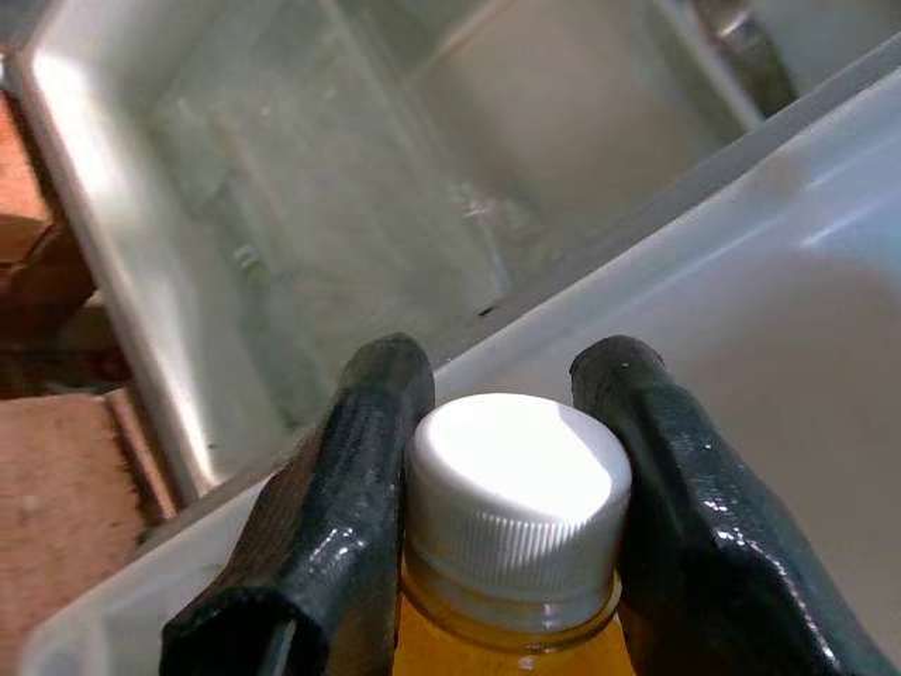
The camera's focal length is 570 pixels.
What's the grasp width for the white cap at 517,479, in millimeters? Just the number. 25
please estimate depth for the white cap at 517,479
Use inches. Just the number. 2.6
